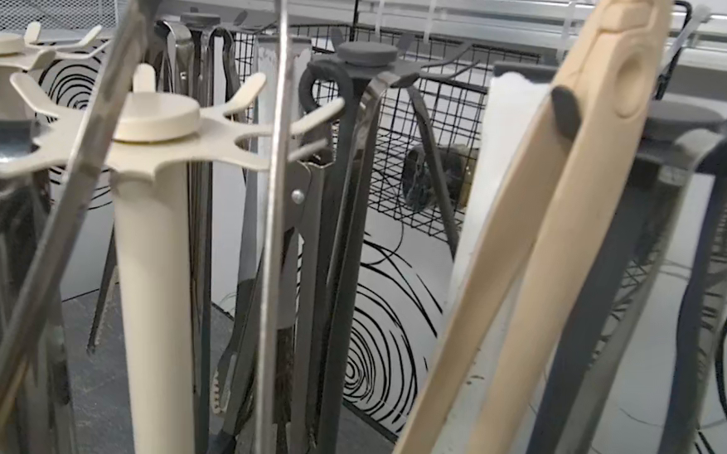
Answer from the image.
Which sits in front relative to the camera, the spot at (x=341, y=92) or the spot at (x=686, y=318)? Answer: The spot at (x=686, y=318) sits closer.
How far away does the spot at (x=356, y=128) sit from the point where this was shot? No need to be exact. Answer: Depth: 24cm.
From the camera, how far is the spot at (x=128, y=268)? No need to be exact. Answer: It's 12cm away.
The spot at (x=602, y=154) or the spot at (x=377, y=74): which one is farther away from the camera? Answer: The spot at (x=377, y=74) is deeper.
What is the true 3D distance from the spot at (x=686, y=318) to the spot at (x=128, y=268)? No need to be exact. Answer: It's about 13cm.
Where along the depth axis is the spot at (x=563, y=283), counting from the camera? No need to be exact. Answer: About 16cm from the camera.
